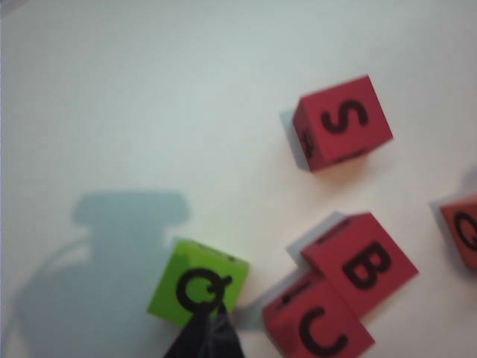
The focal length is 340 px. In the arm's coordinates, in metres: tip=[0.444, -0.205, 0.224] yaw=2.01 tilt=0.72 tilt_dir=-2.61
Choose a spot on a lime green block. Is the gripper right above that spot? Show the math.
Lime green block: at (201, 274)
Where the gripper would land: (244, 280)
Gap right in the picture: about -0.028 m
Gap up in the picture: about 0.003 m
Picture right, in the arm's axes = (cos(yaw), sin(yaw)) = (cos(2.01), sin(2.01)) = (-0.425, 0.905)
Picture up, in the arm's axes = (-sin(yaw), cos(yaw)) = (-0.905, -0.425)
Move = gap right * picture right + gap up * picture up = -0.028 * (-0.425, 0.905) + 0.003 * (-0.905, -0.425) = (0.009, -0.027) m
Goal = tip + move = (0.444, -0.205) + (0.009, -0.027) = (0.453, -0.232) m
Length of the move = sqrt(0.009^2 + (-0.027)^2) = 0.028 m
Lined up (within 0.02 m)? 0.028 >= 0.02, so no
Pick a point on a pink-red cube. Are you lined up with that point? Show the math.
Pink-red cube: at (310, 322)
Where the gripper would land: (244, 280)
Gap right in the picture: about 0.043 m
Gap up in the picture: about -0.024 m
Picture right, in the arm's axes = (cos(yaw), sin(yaw)) = (cos(2.01), sin(2.01)) = (-0.425, 0.905)
Picture up, in the arm's axes = (-sin(yaw), cos(yaw)) = (-0.905, -0.425)
Move = gap right * picture right + gap up * picture up = 0.043 * (-0.425, 0.905) + (-0.024) * (-0.905, -0.425) = (0.003, 0.049) m
Goal = tip + move = (0.444, -0.205) + (0.003, 0.049) = (0.447, -0.156) m
Length of the move = sqrt(0.003^2 + 0.049^2) = 0.049 m
Lined up (within 0.02 m)? 0.049 >= 0.02, so no
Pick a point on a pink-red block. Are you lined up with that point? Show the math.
Pink-red block: at (356, 255)
Where the gripper would land: (244, 280)
Gap right in the picture: about 0.074 m
Gap up in the picture: about 0.018 m
Picture right, in the arm's axes = (cos(yaw), sin(yaw)) = (cos(2.01), sin(2.01)) = (-0.425, 0.905)
Picture up, in the arm's axes = (-sin(yaw), cos(yaw)) = (-0.905, -0.425)
Move = gap right * picture right + gap up * picture up = 0.074 * (-0.425, 0.905) + 0.018 * (-0.905, -0.425) = (-0.048, 0.059) m
Goal = tip + move = (0.444, -0.205) + (-0.048, 0.059) = (0.396, -0.146) m
Length of the move = sqrt((-0.048)^2 + 0.059^2) = 0.076 m
Lined up (within 0.02 m)? 0.076 >= 0.02, so no
